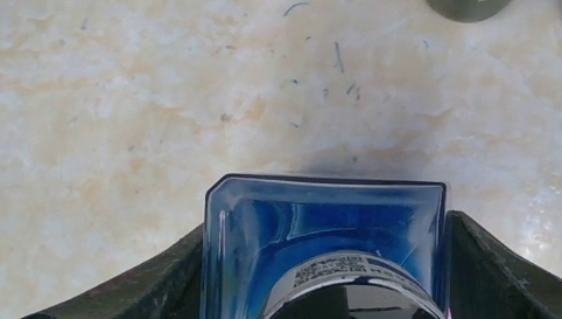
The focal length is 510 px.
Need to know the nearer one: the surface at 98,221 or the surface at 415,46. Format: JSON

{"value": "surface at 415,46"}

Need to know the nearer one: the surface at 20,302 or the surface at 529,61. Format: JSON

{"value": "surface at 529,61"}

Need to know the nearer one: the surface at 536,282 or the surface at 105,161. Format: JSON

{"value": "surface at 536,282"}

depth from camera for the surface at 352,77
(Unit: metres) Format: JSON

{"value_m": 0.382}

